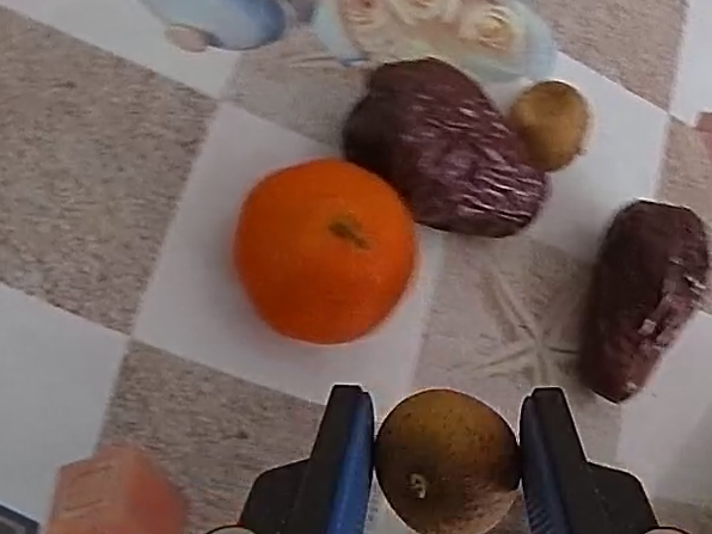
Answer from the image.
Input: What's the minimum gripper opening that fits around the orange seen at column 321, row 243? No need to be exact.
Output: about 4 centimetres
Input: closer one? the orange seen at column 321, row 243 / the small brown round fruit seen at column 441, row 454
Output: the small brown round fruit
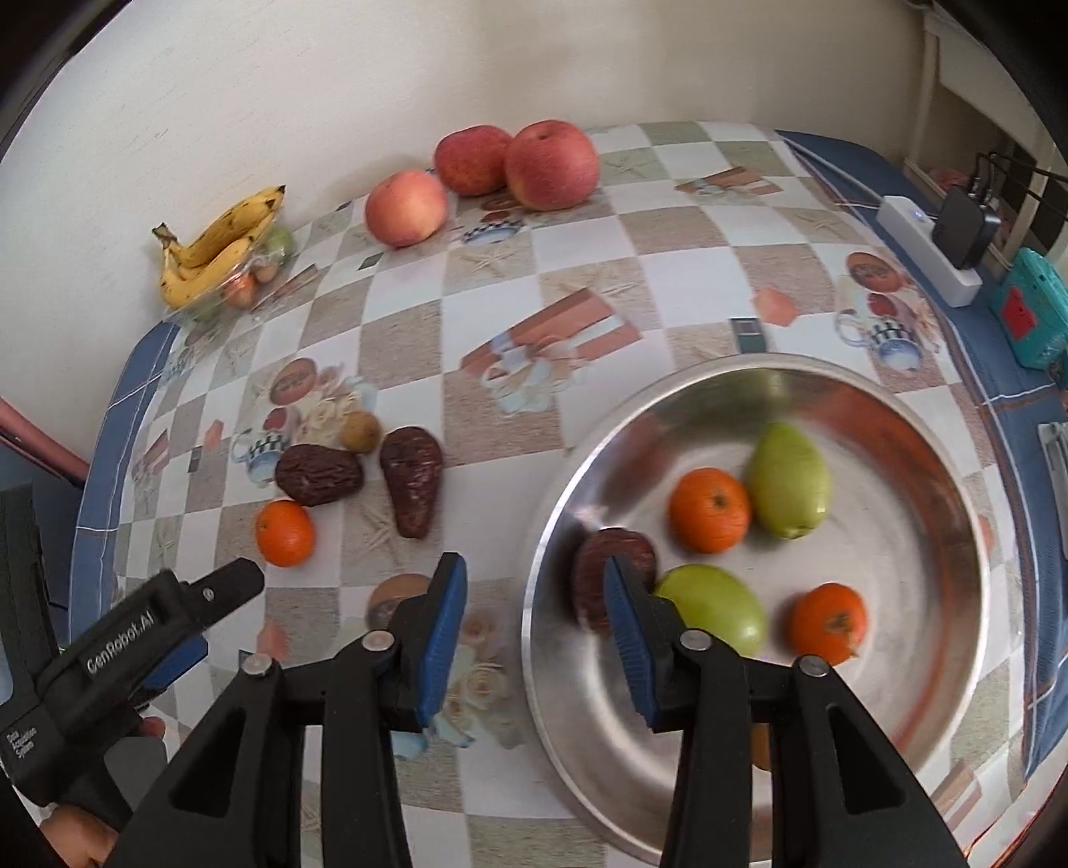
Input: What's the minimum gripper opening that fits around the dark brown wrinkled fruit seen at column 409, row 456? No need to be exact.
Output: about 3 centimetres
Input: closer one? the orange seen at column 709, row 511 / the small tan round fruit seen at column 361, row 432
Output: the orange
